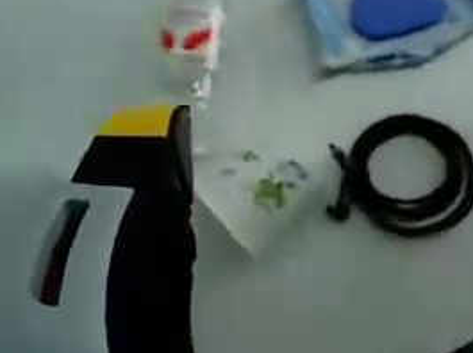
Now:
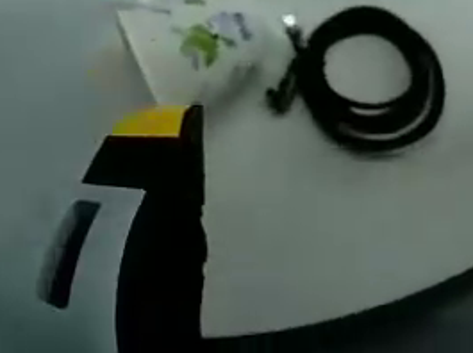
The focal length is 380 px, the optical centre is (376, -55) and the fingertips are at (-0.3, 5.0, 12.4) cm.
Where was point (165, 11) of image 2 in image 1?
[229, 172]
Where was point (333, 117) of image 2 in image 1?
[384, 214]
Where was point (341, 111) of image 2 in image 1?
[390, 208]
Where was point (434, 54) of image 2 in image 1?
[462, 140]
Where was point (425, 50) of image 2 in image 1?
[454, 139]
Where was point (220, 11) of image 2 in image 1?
[276, 162]
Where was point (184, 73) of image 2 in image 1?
[261, 219]
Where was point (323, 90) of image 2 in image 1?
[372, 195]
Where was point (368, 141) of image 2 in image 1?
[417, 229]
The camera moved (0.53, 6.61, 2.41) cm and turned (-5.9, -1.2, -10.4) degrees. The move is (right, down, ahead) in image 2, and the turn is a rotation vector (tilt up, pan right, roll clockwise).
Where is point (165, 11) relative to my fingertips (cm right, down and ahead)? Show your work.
In image 1: (229, 172)
Lens distortion: too large to triangulate
Depth ≈ 17.8 cm
Right of the camera ≈ -11.3 cm
Down from the camera ≈ 3.5 cm
From the fingertips = (right, down, depth) − fingertips = (-11.3, 3.5, 17.8) − (-0.3, 5.0, 12.4) = (-11.0, -1.5, 5.4) cm
If I closed now, would that point be between the fingertips? no
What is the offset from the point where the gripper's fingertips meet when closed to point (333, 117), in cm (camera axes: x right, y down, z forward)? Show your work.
In image 1: (384, 214)
Lens distortion: too large to triangulate
Depth ≈ 22.6 cm
Right of the camera ≈ -2.7 cm
Down from the camera ≈ 11.1 cm
From the fingertips = (right, down, depth) − fingertips = (-2.7, 11.1, 22.6) − (-0.3, 5.0, 12.4) = (-2.4, 6.1, 10.2) cm
If I closed now, would that point be between the fingertips? no
